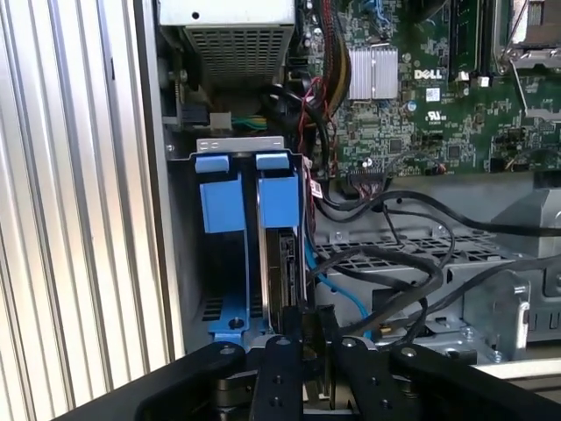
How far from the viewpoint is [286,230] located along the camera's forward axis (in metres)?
0.190

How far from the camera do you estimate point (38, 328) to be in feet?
1.089

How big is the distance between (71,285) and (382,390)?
33.8cm

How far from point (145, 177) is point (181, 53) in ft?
0.540

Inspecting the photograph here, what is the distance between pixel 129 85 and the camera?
314mm

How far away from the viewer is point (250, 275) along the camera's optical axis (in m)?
0.228

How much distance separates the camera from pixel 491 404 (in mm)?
75

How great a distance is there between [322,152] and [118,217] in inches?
7.86

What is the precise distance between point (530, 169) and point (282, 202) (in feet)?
0.961

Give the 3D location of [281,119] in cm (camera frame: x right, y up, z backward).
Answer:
(0.1, 7.1, -25.8)

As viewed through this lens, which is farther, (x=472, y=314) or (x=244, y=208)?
(x=472, y=314)

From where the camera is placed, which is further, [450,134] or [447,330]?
[450,134]

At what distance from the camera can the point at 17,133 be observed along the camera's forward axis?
30.8 cm

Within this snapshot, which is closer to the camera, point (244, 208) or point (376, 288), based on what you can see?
point (244, 208)

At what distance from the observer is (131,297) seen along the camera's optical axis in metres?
0.338

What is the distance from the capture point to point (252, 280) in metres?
0.227

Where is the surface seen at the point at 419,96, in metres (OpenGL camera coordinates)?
(0.128, 0.110, -0.318)

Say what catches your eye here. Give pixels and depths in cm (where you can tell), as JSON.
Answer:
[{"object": "disk", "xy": [285, 253], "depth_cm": 19.2}, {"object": "light blue cable", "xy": [338, 285]}]
